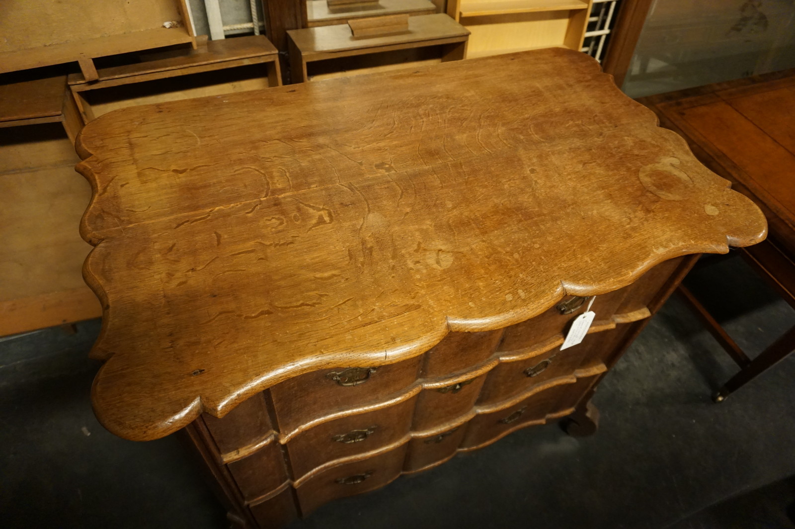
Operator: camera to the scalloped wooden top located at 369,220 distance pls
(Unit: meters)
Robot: 0.832
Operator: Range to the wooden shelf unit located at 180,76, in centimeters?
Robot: 133.5
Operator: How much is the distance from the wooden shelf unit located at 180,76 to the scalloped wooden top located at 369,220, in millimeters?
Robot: 776
